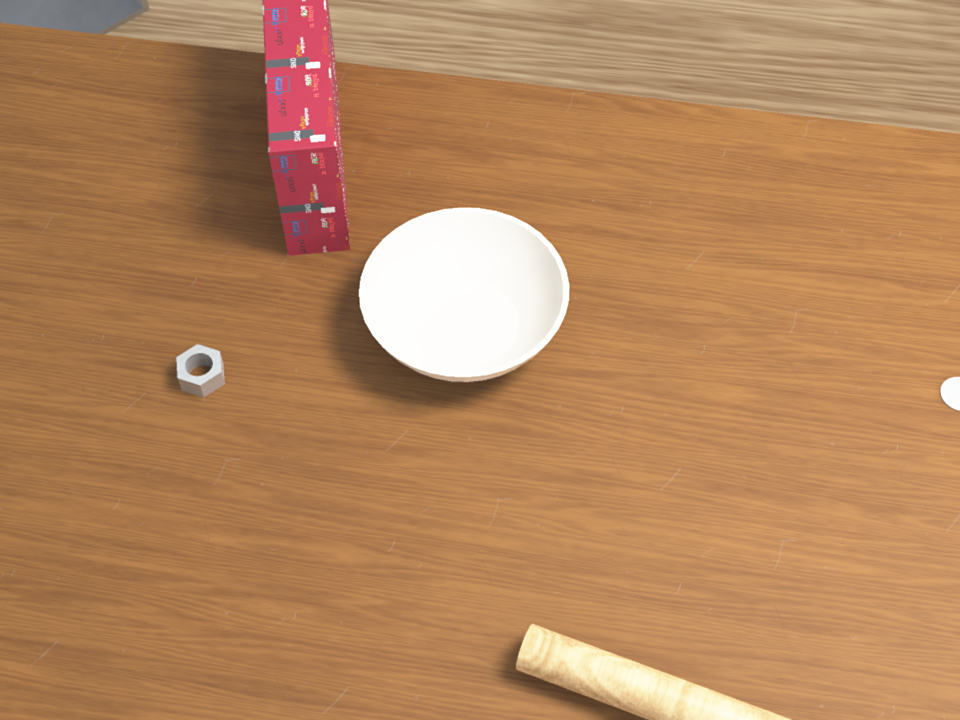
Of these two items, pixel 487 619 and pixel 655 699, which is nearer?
pixel 655 699

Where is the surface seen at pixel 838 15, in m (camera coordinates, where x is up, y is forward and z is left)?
(0.465, 1.966, -0.484)

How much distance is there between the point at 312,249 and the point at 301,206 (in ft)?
0.14

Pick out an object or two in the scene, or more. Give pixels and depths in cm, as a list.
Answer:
- box (305, 125): 85.2 cm
- nut (197, 360): 87.2 cm

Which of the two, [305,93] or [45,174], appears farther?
[45,174]

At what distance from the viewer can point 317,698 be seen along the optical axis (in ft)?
2.50

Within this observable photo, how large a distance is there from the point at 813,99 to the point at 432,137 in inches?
40.62

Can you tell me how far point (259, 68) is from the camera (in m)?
1.01

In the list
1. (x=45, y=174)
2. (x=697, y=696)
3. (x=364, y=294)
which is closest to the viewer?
(x=697, y=696)

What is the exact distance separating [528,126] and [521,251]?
12.8cm

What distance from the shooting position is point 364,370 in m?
0.87

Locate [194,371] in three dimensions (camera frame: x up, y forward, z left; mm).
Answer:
(-7, 875, 171)

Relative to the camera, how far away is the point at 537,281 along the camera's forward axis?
88.6cm

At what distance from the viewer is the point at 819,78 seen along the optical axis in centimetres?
190.2

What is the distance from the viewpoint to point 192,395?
2.840 feet

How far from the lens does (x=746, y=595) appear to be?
31.12 inches

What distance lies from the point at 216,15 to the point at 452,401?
126.8cm

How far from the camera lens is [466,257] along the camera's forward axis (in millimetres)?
904
